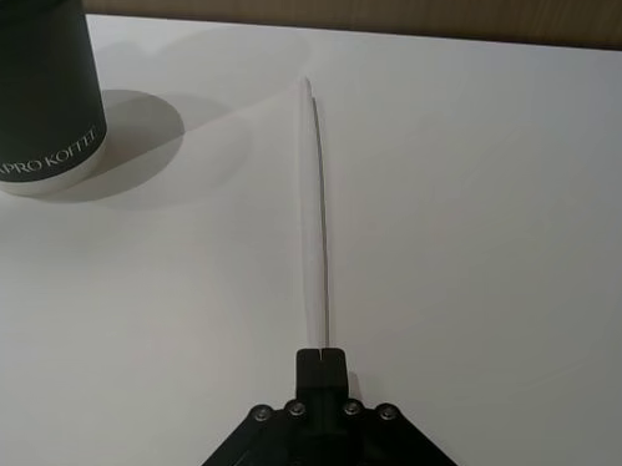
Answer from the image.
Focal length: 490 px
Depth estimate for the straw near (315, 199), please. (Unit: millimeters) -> 241 mm.
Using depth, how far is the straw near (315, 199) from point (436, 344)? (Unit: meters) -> 0.090 m.
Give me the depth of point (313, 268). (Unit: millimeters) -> 214 mm.
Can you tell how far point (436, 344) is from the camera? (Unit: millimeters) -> 195 mm.
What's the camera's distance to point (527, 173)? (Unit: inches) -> 10.4 in.
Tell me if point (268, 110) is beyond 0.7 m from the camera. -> No.
